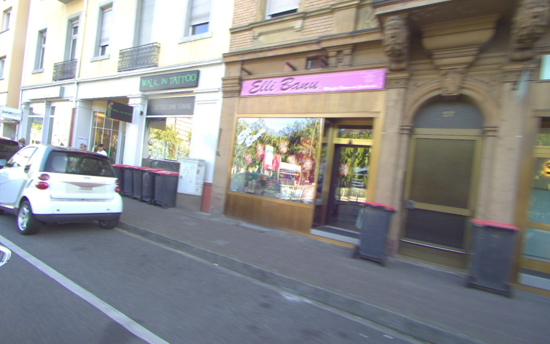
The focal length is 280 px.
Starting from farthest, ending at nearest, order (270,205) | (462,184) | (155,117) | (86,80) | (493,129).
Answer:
1. (86,80)
2. (155,117)
3. (270,205)
4. (462,184)
5. (493,129)

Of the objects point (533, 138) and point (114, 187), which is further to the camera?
point (114, 187)

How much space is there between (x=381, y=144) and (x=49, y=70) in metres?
17.3

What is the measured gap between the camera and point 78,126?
42.8 ft

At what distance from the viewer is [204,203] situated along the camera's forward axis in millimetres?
8483

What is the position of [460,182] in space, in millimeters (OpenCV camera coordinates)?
(3583, 46, 5486)

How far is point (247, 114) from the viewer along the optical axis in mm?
7740

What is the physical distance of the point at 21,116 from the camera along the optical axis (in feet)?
54.0

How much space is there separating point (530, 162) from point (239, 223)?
19.9ft

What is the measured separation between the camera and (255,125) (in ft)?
31.5

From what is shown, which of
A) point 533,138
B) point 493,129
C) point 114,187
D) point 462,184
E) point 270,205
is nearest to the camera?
point 533,138

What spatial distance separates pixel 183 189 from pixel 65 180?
357cm

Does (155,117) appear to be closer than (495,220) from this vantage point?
No

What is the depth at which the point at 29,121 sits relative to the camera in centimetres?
1656

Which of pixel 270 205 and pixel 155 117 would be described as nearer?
pixel 270 205

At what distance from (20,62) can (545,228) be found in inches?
1034

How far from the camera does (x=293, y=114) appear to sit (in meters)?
7.00

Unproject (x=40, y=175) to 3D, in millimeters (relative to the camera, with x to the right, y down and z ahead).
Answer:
(-4054, -63, 4852)

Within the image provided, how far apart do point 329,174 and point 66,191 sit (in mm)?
5475

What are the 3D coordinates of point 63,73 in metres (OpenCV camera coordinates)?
(-10.26, -4.94, 13.64)

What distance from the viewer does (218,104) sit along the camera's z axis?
27.7ft

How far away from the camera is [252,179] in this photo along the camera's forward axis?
893 centimetres

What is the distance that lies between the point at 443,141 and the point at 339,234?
9.31ft
